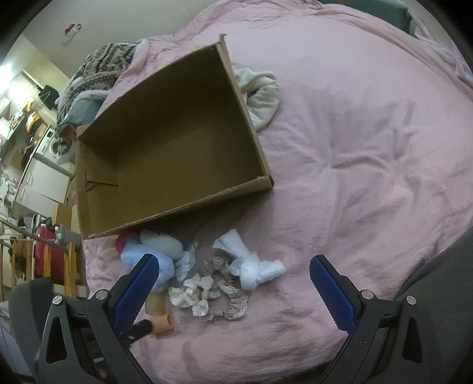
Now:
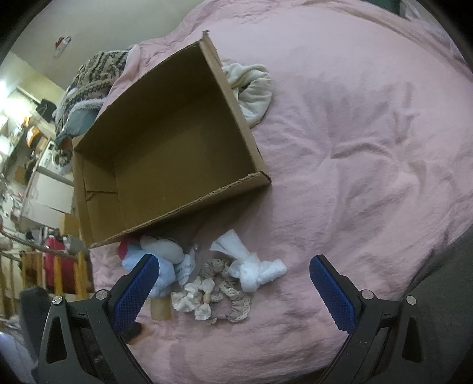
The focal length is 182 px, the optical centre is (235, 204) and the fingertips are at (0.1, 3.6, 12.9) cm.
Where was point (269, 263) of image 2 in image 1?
[269, 263]
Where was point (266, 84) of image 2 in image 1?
[274, 92]
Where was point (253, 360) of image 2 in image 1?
[249, 356]
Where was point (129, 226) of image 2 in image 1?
[130, 220]
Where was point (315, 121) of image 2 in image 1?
[318, 131]
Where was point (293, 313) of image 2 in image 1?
[289, 312]
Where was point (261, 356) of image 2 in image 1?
[257, 353]
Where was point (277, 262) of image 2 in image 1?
[276, 262]
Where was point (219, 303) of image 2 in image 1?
[217, 300]
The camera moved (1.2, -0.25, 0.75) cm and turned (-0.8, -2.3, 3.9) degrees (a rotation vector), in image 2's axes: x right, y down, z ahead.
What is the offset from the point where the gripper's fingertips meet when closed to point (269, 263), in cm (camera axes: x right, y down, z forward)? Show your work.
Same point in image 1: (269, 263)
Lens distortion: small
Corrected for the turn = (269, 263) rotated by (0.8, 2.3, -3.9) degrees = (280, 258)
Disparity in x = 280 − 269 = 11 px
Pixels from centre = 280 − 235 = 45 px
Depth = (focal length × move right − pixels from centre × move ahead) ÷ disparity = (182 × 1.2 − 45 × 0.75) ÷ 11 = (218.4 − 33.75) ÷ 11 = 184.65 ÷ 11 = 16.8 cm
Right of the camera ≈ 3.3 cm
Down from the camera ≈ 5.7 cm
From the fingertips = (right, down, depth) − fingertips = (3.3, 5.7, 16.8) − (0.1, 3.6, 12.9) = (3.2, 2.1, 3.9) cm
Between the fingers? no
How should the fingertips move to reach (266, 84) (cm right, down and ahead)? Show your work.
Same point in image 1: (274, 92)
Lens distortion: too large to triangulate
Estimated depth ≈ 23.9 cm
Right of the camera ≈ 5.0 cm
Down from the camera ≈ -19.0 cm
From the fingertips = (right, down, depth) − fingertips = (5.0, -19.0, 23.9) − (0.1, 3.6, 12.9) = (4.9, -22.6, 11.0) cm
Between the fingers? no
